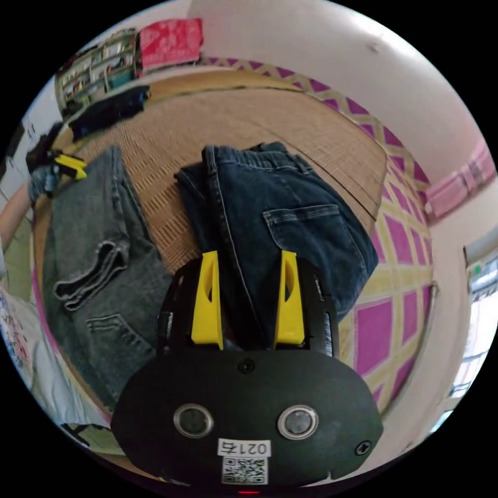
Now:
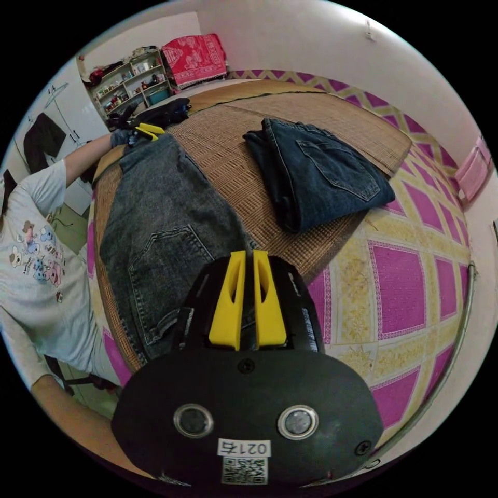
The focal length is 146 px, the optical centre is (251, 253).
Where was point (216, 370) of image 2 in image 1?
on the gripper
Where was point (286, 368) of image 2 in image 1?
on the gripper
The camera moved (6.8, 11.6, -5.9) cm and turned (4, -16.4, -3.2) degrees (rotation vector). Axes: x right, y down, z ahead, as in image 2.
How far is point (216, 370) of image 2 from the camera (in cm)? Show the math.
Same point in image 1: it moves with the camera, so can't triangulate
Depth by eye ~ 4.3 cm
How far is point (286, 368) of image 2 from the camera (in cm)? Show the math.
Same point in image 1: it moves with the camera, so can't triangulate
Depth by eye ~ 4.3 cm
